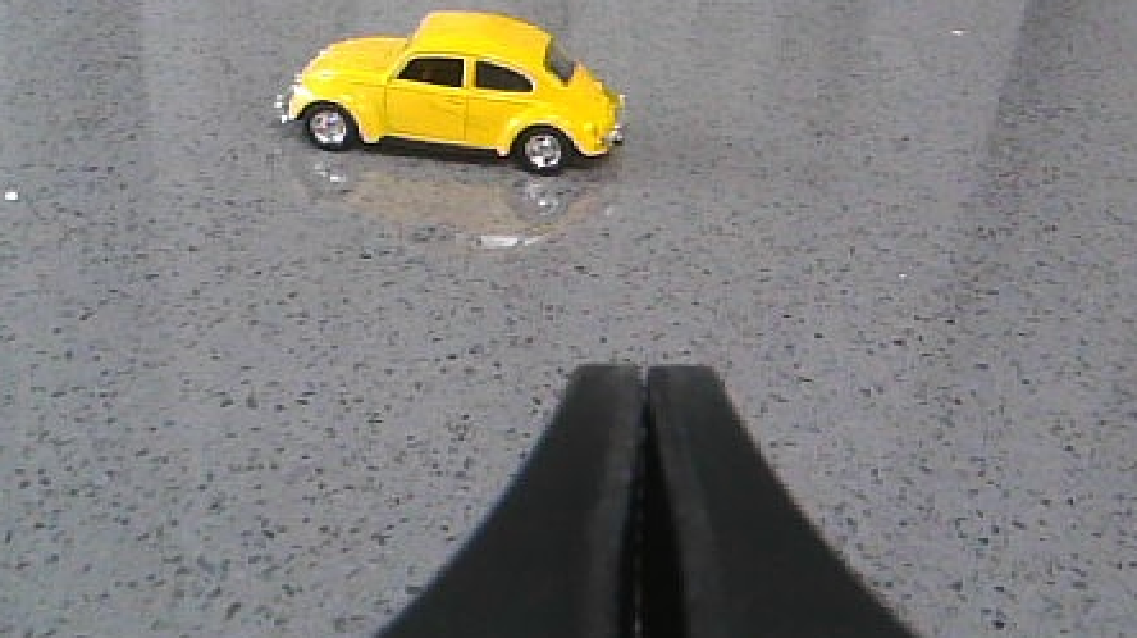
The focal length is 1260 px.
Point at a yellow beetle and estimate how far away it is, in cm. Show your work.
Position in the image: (482, 78)
Opposite edges: (304, 70), (620, 104)
Span in pixels = sqrt((620 - 304)^2 + (104 - 70)^2) = 318 px
Physical span ≈ 10.3 cm
Depth = focal length * physical span / span in pixels = 1260 * 10.3 / 318 = 40.8 cm
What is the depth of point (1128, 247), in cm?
40.1
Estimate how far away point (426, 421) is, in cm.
28.9
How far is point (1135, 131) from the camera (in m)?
0.49
